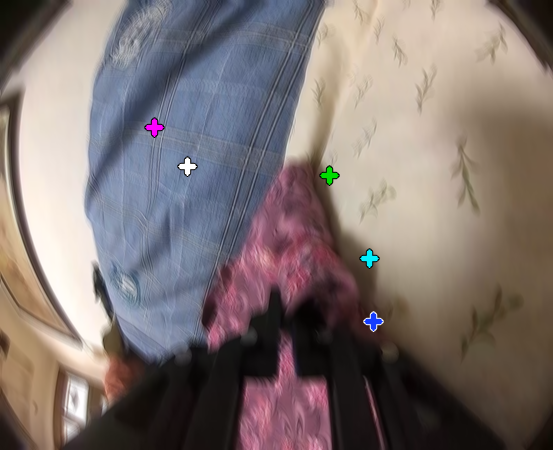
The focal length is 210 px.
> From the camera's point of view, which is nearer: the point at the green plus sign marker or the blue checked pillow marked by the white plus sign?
the point at the green plus sign marker
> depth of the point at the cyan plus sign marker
approx. 99 millimetres
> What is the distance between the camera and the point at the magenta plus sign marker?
approx. 230 millimetres
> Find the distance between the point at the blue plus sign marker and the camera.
approx. 87 millimetres
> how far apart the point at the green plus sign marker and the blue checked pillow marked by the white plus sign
approx. 188 millimetres
